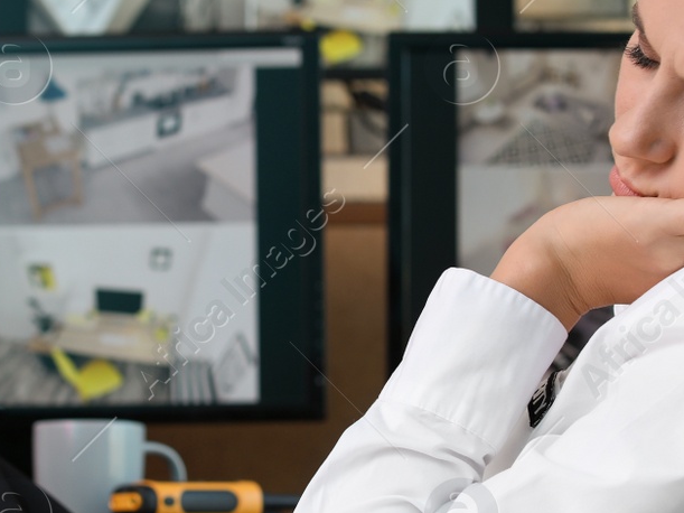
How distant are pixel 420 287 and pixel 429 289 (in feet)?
0.10

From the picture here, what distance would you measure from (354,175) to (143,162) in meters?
0.38

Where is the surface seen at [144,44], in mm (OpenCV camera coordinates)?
(-245, -263, 1665)

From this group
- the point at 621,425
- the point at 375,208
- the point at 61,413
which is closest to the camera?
the point at 621,425

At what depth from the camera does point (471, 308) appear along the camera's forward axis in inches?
32.5

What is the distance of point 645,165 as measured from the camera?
2.86 ft

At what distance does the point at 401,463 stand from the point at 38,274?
947 millimetres

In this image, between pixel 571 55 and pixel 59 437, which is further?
pixel 571 55

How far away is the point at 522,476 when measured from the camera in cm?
73

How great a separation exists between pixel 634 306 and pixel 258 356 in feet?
2.84

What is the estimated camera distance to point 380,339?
1.87m

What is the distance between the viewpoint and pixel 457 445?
80 cm

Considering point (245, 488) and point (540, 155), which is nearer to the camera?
point (245, 488)

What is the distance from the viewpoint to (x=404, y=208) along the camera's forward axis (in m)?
1.69

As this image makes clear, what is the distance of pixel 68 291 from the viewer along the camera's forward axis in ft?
5.38

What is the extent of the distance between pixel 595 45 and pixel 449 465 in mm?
1057

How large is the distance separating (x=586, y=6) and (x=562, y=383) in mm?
1233

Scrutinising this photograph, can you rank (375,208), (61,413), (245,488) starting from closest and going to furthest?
(245,488)
(61,413)
(375,208)

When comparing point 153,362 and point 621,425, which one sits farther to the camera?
point 153,362

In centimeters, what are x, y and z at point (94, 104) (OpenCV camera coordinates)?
(-31, -19, 167)

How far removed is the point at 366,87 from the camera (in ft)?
6.27

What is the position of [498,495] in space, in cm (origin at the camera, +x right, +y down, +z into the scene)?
(8, 13, 73)

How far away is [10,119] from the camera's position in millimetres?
1661
